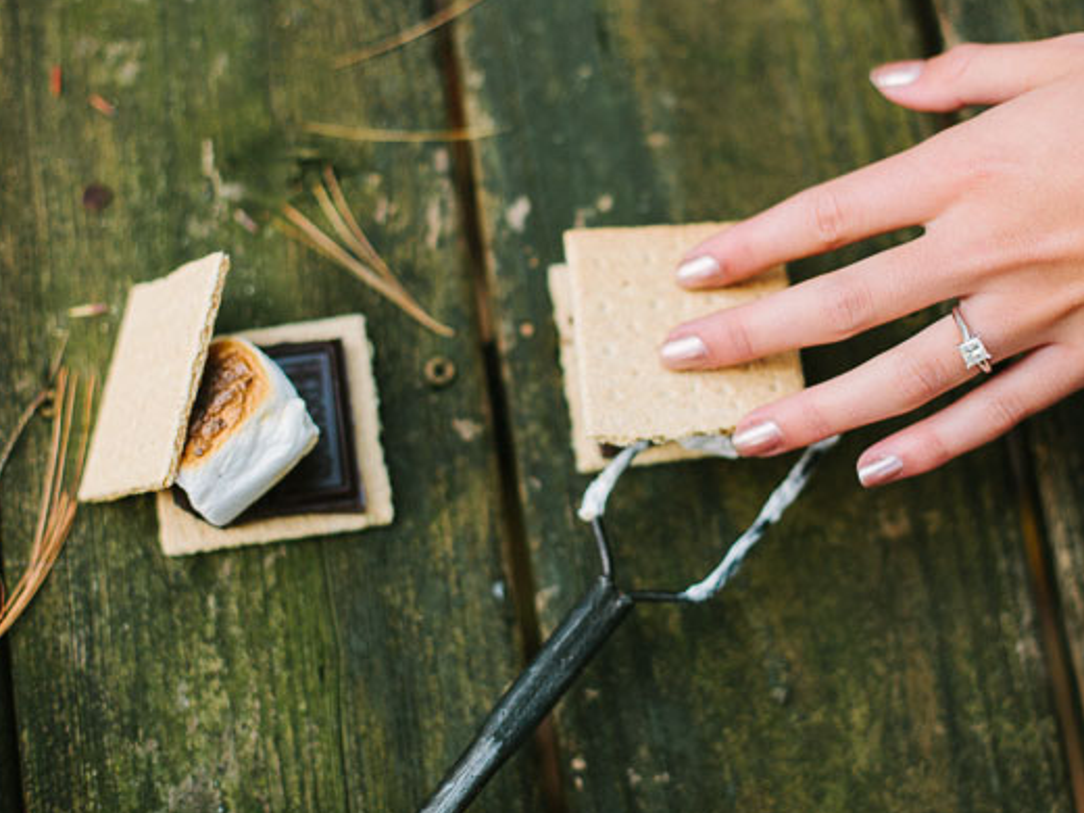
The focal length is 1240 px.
The straight-line distance between the graham cracker located at (153,380) and the square graham cracker located at (636,334) is 131 millimeters.
The range from the camera to the graham cracker located at (153,380) is 334 millimeters.
Straight-line distance, the toasted marshmallow located at (240,432) to the pine needle located at (436,17): 146 millimeters.
